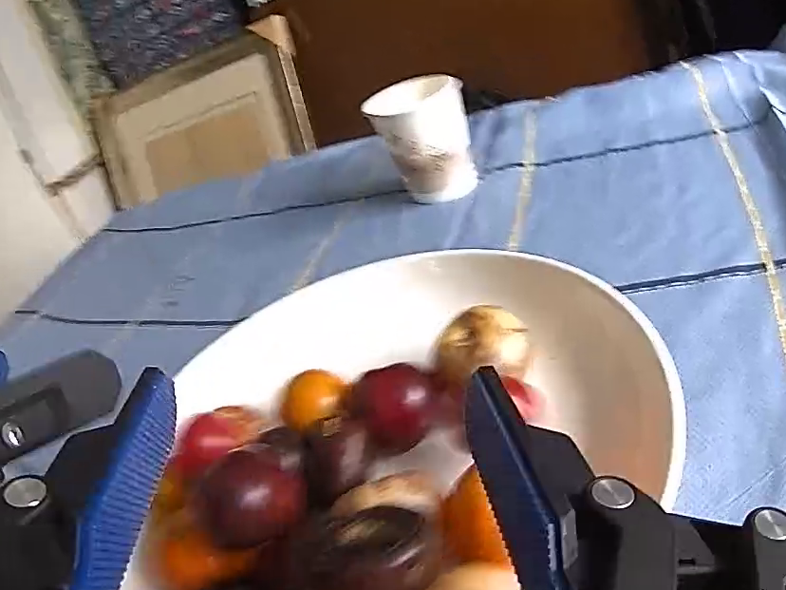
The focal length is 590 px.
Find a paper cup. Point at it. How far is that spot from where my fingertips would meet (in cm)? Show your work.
Where the fingertips would meet: pixel (328, 391), depth ≈ 12.9 cm
Paper cup: pixel (416, 115), depth ≈ 41.2 cm
Forward = object depth - fingertip depth = 41.2 - 12.9 = 28.3 cm
Right of the fingertips ≈ 6.6 cm
Down from the fingertips ≈ -11.9 cm
Total distance = √(forward² + right² + down²) = √(28.3² + 6.6² + (-11.9)²) = 31.4 cm
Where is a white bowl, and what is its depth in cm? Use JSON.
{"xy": [606, 372], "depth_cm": 22.2}
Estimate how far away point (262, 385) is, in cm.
31.9
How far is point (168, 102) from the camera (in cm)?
147.3
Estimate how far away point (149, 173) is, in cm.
157.4
